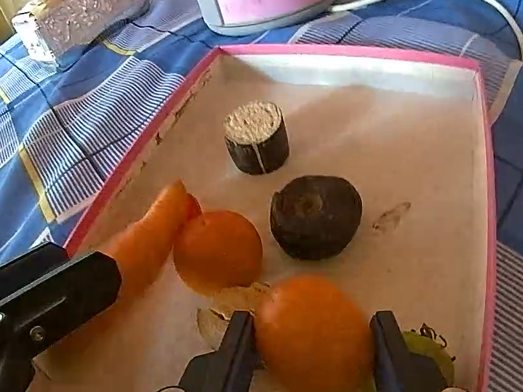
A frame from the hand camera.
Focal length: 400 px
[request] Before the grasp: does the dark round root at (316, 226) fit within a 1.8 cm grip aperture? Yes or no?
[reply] No.
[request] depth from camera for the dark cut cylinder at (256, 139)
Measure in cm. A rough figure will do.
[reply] About 20 cm.
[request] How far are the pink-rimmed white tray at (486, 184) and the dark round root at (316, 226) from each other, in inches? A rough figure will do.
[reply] About 3 in.
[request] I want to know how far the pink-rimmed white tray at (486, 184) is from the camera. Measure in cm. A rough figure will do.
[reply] About 16 cm.
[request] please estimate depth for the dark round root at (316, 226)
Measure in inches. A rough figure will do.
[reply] About 7 in.
